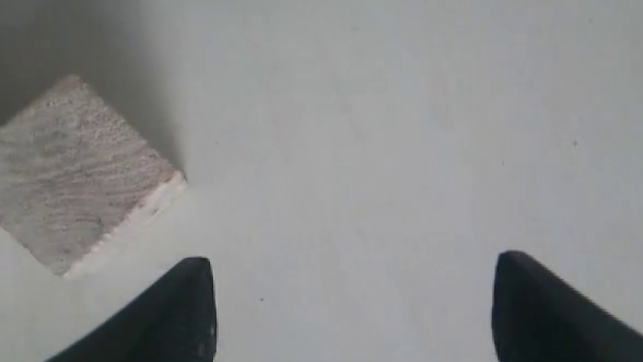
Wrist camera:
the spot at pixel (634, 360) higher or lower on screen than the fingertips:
lower
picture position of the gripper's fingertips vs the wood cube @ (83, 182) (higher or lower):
lower
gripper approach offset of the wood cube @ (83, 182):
2.4 inches
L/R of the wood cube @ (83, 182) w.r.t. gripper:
left
